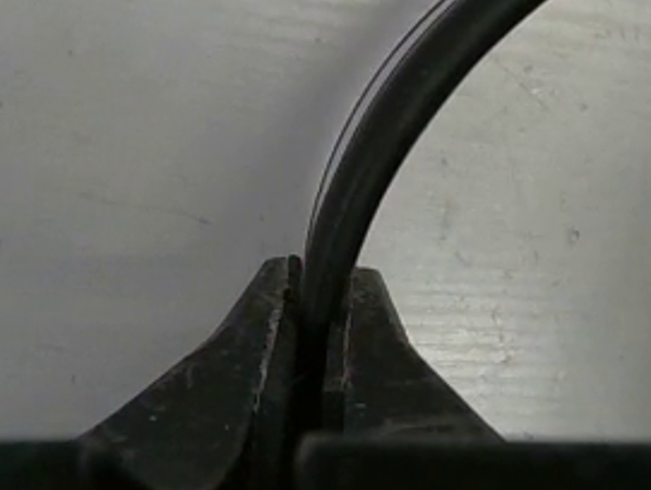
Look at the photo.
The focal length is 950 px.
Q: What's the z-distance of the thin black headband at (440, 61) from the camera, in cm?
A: Roughly 11.5 cm
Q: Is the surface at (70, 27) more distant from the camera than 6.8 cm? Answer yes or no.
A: Yes
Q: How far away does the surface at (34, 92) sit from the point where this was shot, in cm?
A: Roughly 15.0 cm
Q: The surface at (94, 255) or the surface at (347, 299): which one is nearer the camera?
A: The surface at (347, 299)
